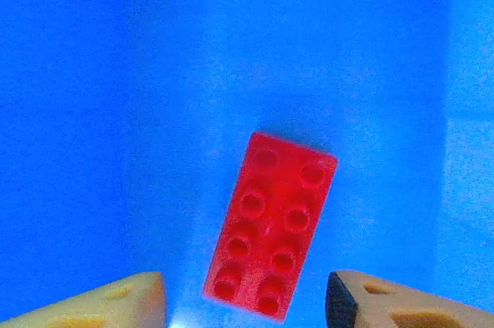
Query: how much left or right till im lined up with the blue bin at (x=111, y=46)
Result: My estimate is 4.8 centimeters to the left.
Query: Using the camera on the wrist, should the hand be nudged up or down to point right at the blue bin at (x=111, y=46)?
Result: Go up.
Query: Project the fingertip-to-red lego at (x=283, y=180) vector onto the approach axis: how long is it?
Result: The red lego at (x=283, y=180): 5.2 centimeters.
Query: gripper pushed 5 centimeters where it points... still short of the blue bin at (x=111, y=46)?
Result: yes
Query: Align with the red lego at (x=283, y=180): left or right?
Result: Right for the red lego at (x=283, y=180).
